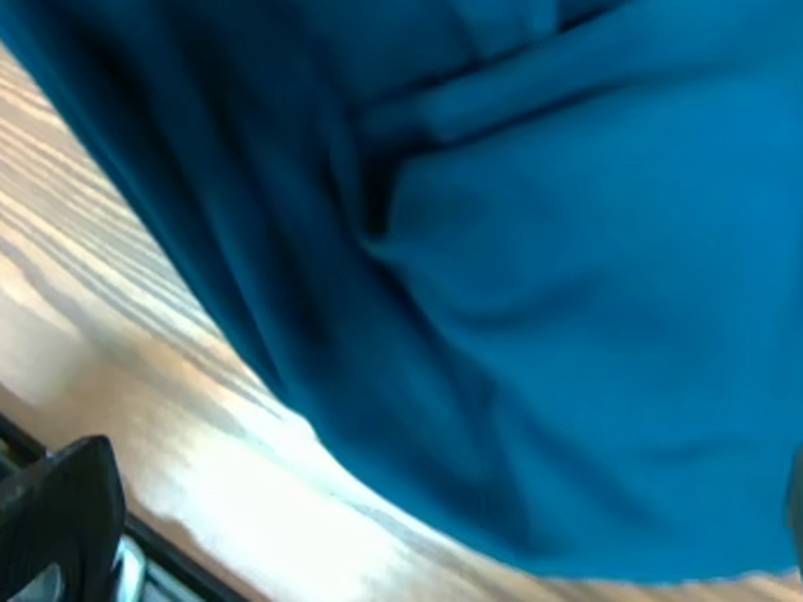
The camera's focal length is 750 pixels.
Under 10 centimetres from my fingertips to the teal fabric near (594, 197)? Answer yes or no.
No
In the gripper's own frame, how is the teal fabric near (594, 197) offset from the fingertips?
Right by 4.5 centimetres; down by 4.3 centimetres; forward by 18.5 centimetres
